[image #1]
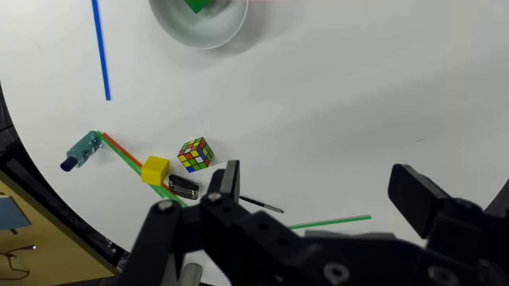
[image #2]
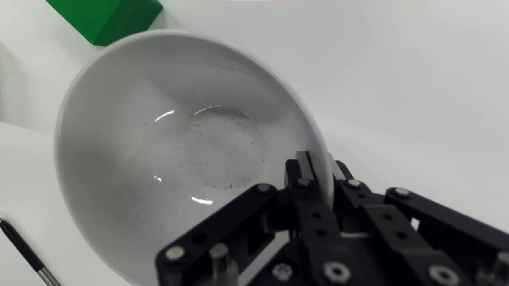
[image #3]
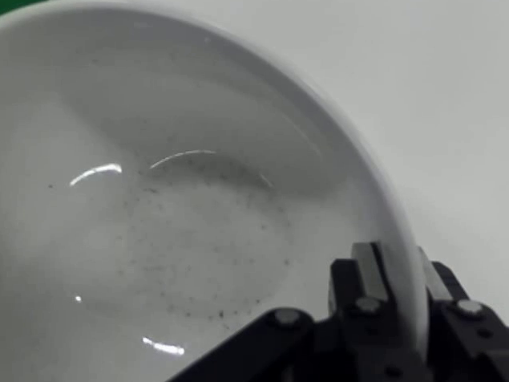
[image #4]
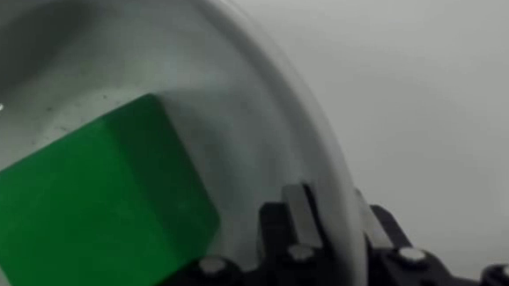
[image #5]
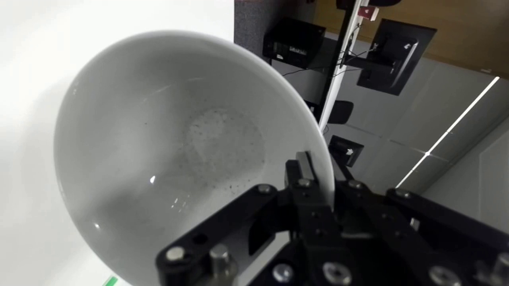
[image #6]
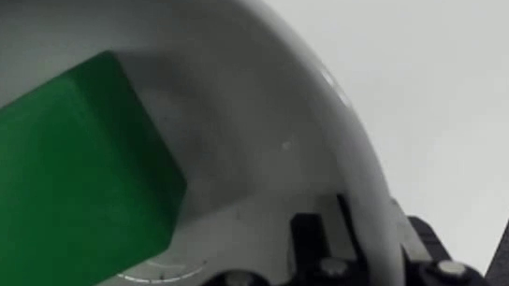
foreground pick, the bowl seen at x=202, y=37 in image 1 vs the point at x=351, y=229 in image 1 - the bowl seen at x=202, y=37 in image 1
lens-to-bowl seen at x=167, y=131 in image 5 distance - 22 centimeters
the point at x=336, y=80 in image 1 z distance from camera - 54 centimeters
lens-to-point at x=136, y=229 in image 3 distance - 22 centimeters
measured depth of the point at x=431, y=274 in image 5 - 7 centimeters
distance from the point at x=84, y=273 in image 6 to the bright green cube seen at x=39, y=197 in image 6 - 3 centimeters
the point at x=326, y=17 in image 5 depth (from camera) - 343 centimeters
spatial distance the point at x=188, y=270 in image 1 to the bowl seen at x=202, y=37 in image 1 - 82 centimeters
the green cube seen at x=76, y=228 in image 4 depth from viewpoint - 18 centimeters
